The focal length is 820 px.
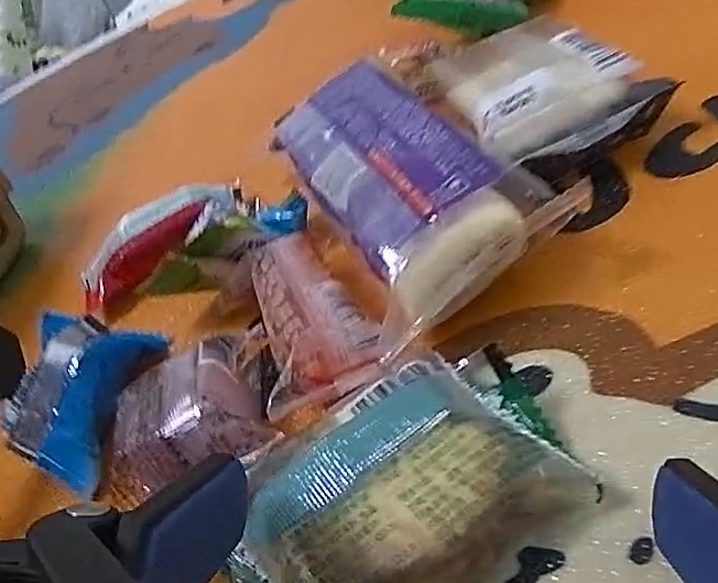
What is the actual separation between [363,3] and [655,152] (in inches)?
8.95

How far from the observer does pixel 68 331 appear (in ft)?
0.816

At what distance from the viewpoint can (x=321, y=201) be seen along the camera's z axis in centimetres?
24.6

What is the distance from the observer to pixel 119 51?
1.798ft

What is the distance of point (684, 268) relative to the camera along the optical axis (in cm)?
20.2

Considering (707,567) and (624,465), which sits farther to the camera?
(624,465)

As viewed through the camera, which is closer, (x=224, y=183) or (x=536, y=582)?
(x=536, y=582)

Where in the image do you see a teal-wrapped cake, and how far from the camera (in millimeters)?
(410, 505), 135 millimeters

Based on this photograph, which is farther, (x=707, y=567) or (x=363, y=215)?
(x=363, y=215)

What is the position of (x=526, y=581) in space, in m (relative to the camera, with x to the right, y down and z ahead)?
(0.034, 0.060, 0.161)

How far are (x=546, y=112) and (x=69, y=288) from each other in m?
0.207

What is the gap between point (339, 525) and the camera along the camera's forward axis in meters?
0.137

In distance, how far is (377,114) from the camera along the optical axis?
0.798ft

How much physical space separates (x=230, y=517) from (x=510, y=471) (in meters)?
0.048

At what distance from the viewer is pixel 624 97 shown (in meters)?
0.231

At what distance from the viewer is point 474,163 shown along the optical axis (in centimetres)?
20.9

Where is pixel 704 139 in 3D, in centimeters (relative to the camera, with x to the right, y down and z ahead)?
(10.5, -4.7, 23.3)

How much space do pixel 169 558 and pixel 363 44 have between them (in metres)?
0.315
